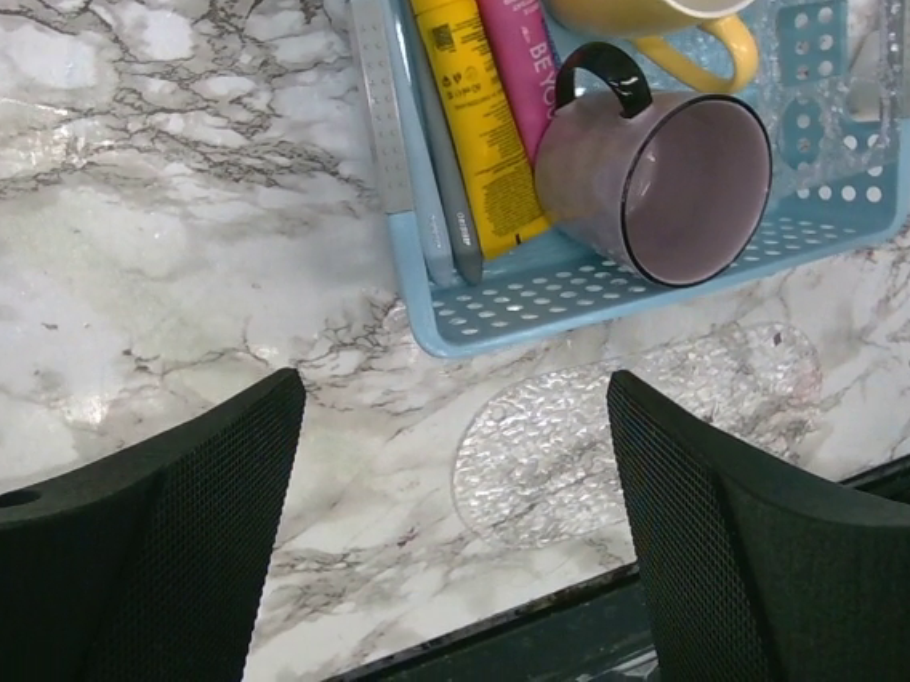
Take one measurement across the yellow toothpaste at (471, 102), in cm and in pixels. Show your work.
True size ≈ 3.0 cm
Edges: (446, 110), (503, 92)
Size in pixels = sqrt((503 - 446)^2 + (110 - 92)^2) = 60 px
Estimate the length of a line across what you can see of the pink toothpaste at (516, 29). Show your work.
True size ≈ 2.9 cm
Edges: (488, 39), (543, 21)
Size in pixels = sqrt((543 - 488)^2 + (39 - 21)^2) = 58 px
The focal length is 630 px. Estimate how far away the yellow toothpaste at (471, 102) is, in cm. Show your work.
Distance from the camera = focal length * true size / size in pixels = 630 * 3.0 / 60 = 31.5 cm
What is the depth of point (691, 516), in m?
0.092
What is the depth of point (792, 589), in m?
0.062
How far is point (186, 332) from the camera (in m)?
0.303
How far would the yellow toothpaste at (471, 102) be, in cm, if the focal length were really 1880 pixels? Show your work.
Distance from the camera = focal length * true size / size in pixels = 1880 * 3.0 / 60 = 94.0 cm
